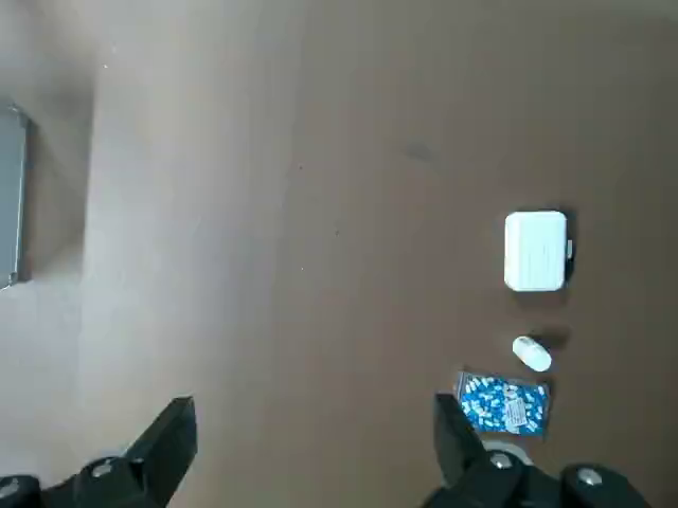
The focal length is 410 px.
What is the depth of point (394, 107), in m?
0.556
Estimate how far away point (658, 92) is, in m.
0.549
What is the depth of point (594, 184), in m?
0.566
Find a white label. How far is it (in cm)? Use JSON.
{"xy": [514, 415], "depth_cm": 59.9}
